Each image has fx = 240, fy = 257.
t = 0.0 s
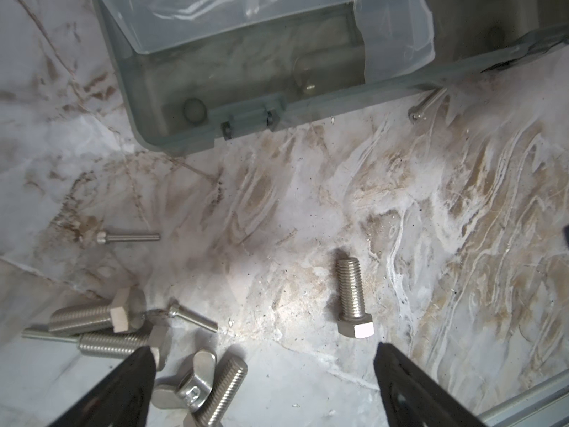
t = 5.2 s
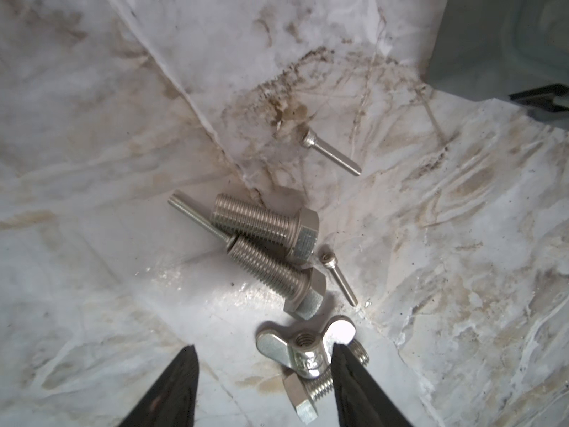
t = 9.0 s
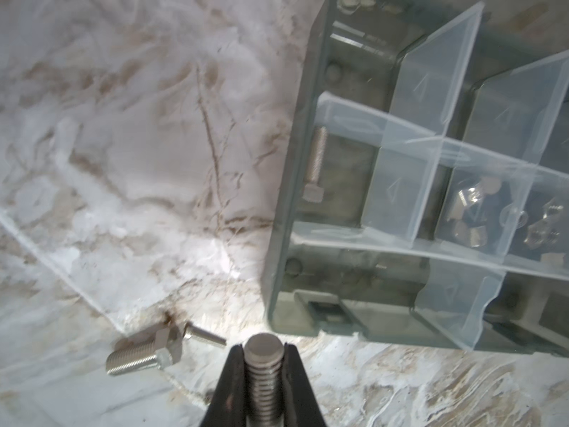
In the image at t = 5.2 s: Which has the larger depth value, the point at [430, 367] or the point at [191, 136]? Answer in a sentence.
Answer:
Between the point at [430, 367] and the point at [191, 136], the one lying at greater depth is the point at [430, 367].
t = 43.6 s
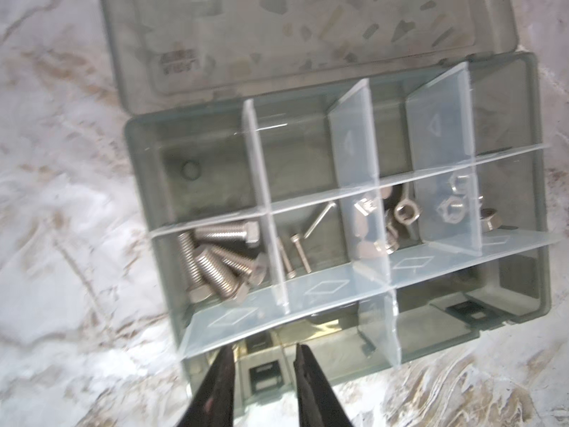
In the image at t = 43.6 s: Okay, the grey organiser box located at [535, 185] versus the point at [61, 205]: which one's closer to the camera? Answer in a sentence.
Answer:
For the grey organiser box located at [535, 185] versus the point at [61, 205], closer to the camera is the point at [61, 205].
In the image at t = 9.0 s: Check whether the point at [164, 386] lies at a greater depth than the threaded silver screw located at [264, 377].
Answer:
Yes
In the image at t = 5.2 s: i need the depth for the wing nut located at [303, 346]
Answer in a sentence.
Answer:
In camera coordinates, the wing nut located at [303, 346] has a depth of 5.2 inches.
